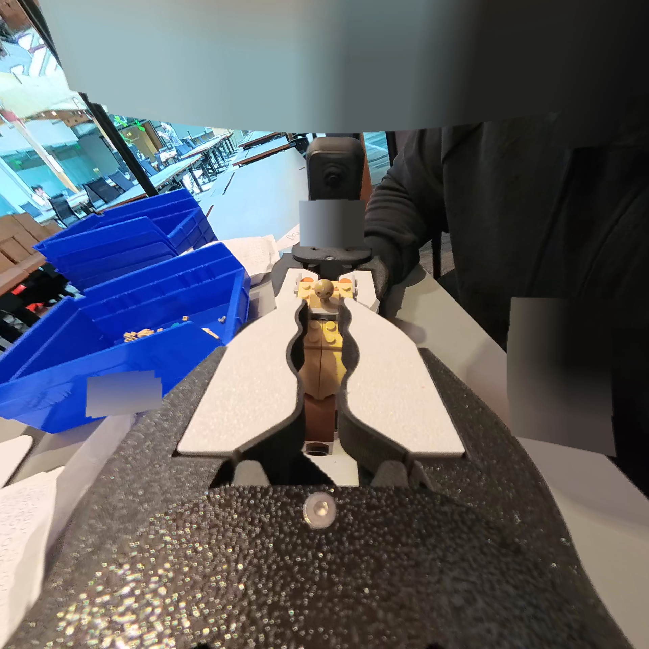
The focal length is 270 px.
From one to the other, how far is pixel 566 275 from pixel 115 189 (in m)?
5.56

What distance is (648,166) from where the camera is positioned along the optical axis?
135 millimetres

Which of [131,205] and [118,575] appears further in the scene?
[131,205]

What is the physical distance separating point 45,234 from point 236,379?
3.14 metres

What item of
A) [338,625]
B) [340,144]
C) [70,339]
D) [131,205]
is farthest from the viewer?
[131,205]

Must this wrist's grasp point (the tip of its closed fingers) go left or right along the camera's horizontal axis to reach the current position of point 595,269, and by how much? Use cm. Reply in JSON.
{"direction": "right", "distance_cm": 17.0}

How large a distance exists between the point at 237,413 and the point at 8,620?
30.4 cm

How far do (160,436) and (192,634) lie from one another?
0.04 metres

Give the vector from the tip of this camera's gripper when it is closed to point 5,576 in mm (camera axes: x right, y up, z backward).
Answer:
(-247, -206, -68)

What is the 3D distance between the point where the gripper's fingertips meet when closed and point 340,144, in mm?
140

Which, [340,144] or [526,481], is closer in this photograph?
[526,481]

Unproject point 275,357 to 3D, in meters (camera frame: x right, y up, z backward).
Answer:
(-0.016, -0.011, -0.089)

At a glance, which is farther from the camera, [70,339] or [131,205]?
[131,205]

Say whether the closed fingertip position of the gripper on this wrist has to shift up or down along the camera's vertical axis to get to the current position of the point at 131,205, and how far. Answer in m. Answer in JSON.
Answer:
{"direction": "up", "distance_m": 0.304}

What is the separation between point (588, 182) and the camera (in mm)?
162

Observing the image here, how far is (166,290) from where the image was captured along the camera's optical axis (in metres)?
0.46

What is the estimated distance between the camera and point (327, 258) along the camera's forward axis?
9.10 inches

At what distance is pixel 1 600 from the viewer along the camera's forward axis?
20.1 cm

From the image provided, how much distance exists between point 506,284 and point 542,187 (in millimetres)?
87

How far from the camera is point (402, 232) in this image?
0.37 meters

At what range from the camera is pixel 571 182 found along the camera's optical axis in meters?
0.17

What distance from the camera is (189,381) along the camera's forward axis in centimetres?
8.1

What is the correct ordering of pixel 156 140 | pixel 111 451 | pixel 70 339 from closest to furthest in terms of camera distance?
pixel 111 451 → pixel 70 339 → pixel 156 140

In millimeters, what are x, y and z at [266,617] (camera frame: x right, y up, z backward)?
(-8, -41, -38)

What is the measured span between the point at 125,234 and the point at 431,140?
1.929 ft

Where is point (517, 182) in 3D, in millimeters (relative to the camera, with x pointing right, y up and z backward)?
(151, 112, -214)

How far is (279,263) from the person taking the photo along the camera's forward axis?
0.23 metres
